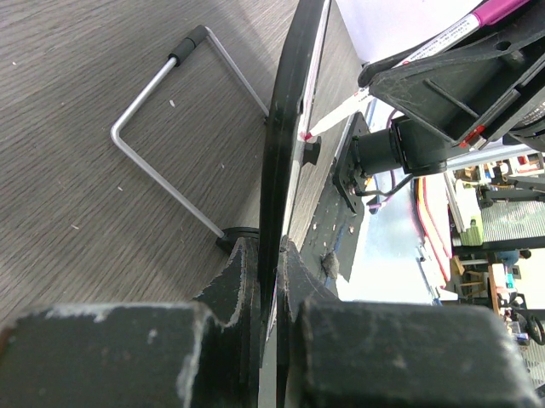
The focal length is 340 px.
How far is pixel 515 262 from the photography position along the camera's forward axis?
2799 mm

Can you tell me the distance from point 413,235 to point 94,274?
71.5cm

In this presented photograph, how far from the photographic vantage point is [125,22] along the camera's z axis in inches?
8.74

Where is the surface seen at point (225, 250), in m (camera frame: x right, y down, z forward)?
(-0.037, 0.034, 0.258)

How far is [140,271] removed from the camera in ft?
0.649

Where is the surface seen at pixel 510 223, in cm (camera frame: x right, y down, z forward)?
(195.4, 14.2, 272.5)

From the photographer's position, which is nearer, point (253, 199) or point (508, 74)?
point (508, 74)

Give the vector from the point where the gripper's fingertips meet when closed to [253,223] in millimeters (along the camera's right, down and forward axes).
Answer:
(-14, -3, 145)

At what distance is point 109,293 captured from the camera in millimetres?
180

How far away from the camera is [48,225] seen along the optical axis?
0.162 m

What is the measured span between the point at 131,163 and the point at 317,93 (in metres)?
0.324

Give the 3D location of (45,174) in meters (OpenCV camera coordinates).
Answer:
(-0.114, -0.016, 0.166)

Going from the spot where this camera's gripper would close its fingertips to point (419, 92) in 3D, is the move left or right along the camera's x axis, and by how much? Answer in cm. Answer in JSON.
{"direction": "right", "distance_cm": 10.0}

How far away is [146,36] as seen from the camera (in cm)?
23.5

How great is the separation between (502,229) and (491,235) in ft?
0.309

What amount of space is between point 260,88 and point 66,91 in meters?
0.200

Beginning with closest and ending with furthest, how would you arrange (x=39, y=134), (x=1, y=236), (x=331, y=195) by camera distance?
(x=1, y=236)
(x=39, y=134)
(x=331, y=195)

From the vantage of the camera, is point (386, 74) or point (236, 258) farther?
point (386, 74)

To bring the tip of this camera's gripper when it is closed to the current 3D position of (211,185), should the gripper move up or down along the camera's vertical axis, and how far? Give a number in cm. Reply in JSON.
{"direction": "up", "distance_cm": 3.4}

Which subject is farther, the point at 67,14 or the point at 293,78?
the point at 67,14

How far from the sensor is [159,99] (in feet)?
0.769

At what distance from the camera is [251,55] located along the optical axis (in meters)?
0.343

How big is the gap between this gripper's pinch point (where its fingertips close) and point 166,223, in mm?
97

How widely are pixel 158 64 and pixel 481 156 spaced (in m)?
0.796

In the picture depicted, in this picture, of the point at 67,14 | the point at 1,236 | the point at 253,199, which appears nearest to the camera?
the point at 1,236

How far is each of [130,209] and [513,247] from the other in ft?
10.533

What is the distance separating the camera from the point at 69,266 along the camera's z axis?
0.547 feet
